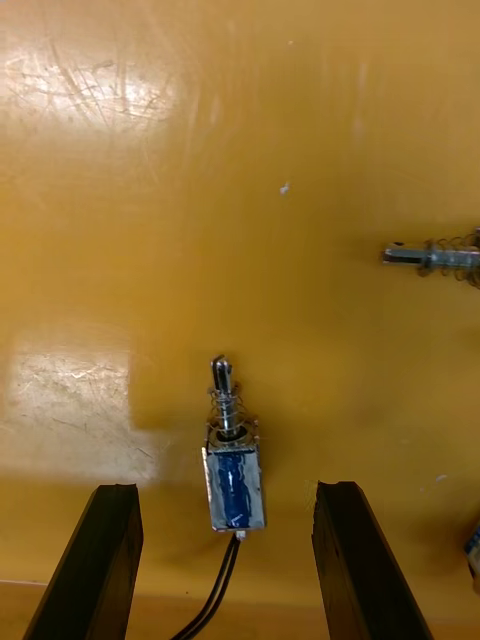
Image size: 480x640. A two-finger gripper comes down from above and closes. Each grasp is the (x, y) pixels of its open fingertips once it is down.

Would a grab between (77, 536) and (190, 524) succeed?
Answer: No

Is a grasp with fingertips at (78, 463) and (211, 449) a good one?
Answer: No

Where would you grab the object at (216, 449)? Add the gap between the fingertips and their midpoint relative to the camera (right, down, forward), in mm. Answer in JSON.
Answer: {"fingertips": [[166, 438], [298, 429]], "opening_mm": 38, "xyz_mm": [1, 35, 112]}

